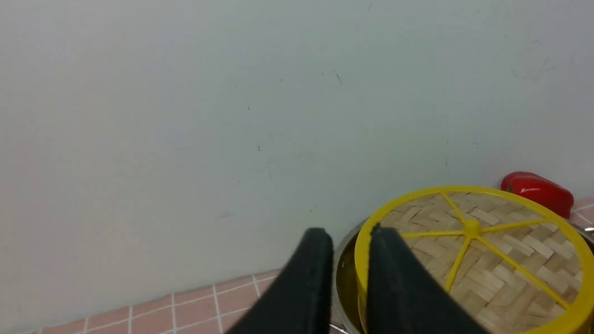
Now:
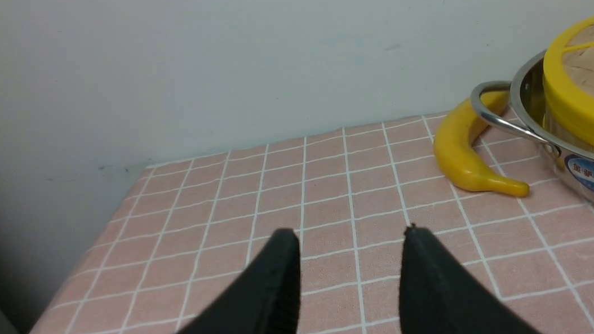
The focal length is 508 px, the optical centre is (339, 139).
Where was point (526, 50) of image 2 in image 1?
[344, 214]
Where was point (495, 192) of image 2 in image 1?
out of view
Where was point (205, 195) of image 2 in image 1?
out of view
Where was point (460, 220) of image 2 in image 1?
out of view
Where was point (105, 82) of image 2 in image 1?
out of view
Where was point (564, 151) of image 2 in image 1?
out of view
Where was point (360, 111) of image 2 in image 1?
[191, 276]
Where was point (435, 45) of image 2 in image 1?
[264, 213]
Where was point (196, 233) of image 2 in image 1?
out of view
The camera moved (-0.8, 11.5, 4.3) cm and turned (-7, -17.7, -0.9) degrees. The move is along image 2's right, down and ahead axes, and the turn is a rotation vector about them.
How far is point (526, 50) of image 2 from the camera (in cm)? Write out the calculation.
Match in image 1: (344, 214)
Lens distortion: small
With the camera's turn undone = (344, 214) rotated by (7, 17.7, 0.9) degrees = (505, 155)
Disparity in y = 155 − 50 = 105 px
Pixels from centre = 155 − 139 = 16 px
Depth = (focal length × move down − pixels from centre × move ahead) ÷ disparity = (508 × 11.5 − 16 × 4.3) ÷ 105 = (5842 − 68.8) ÷ 105 = 5773.2 ÷ 105 = 55.0 cm
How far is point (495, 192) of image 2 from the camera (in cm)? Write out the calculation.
Match in image 1: out of view, so can't triangulate
Depth by eye ≈ 43.8 cm
